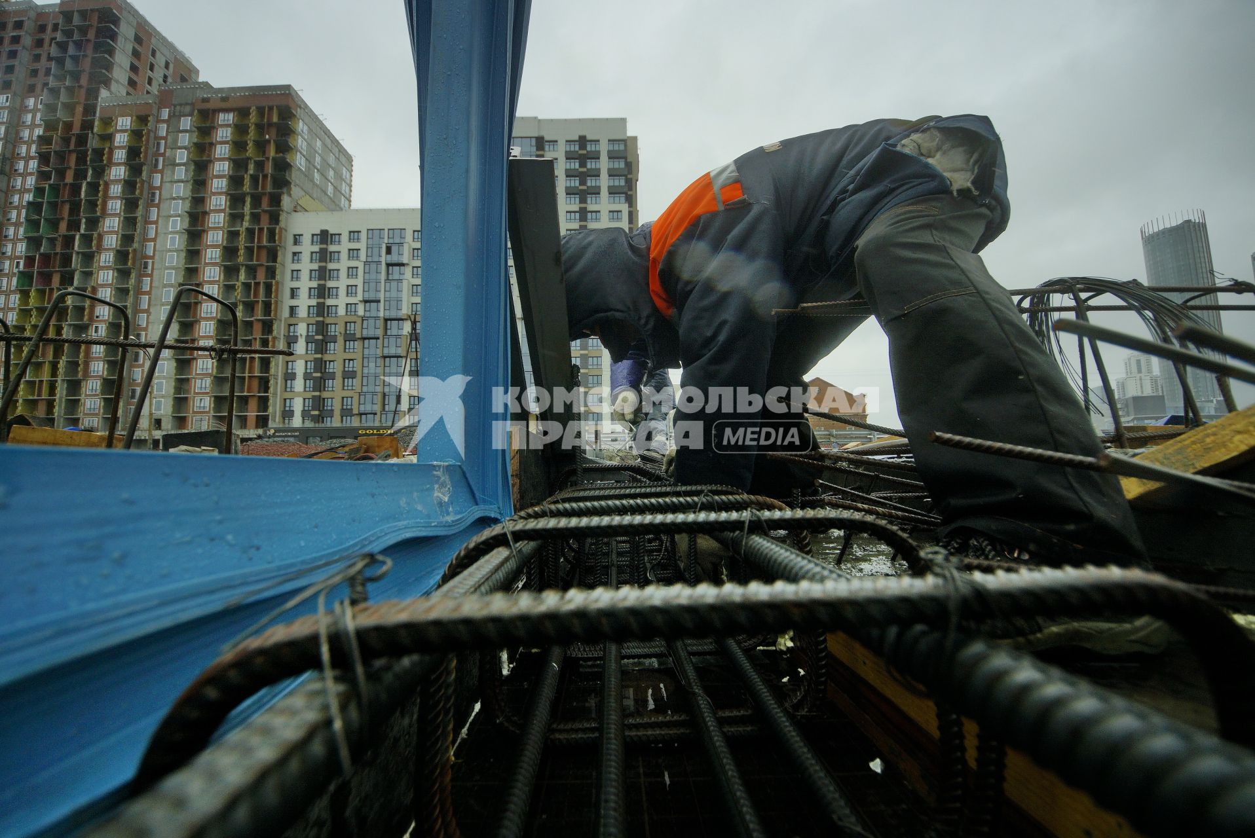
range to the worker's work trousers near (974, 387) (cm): 109
